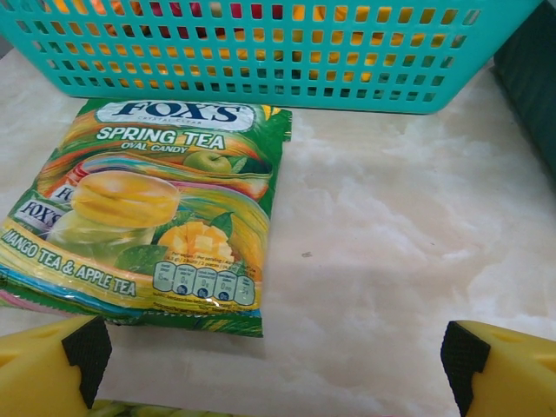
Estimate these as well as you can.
The real-world distance between the spot at x=386, y=88 and the candy packet seen at x=155, y=216 is approximately 15.9 cm.
The candy packet seen at x=155, y=216 lies at roughly 15.3 cm from the camera.
Between the spot at x=201, y=262 and the spot at x=252, y=355, the distance is 4.4 cm.
The distance from the camera to the spot at x=383, y=371 is 13.8 cm.
The spot at x=155, y=81 sits 23.0 cm from the camera.
With the spot at x=201, y=262 set to zero depth, the spot at x=537, y=218 sits at 4.0 cm.
Measured from the camera, the spot at x=386, y=88 is 21.3 cm away.
Along the camera's viewing axis, the spot at x=327, y=298 is 15.7 cm out.
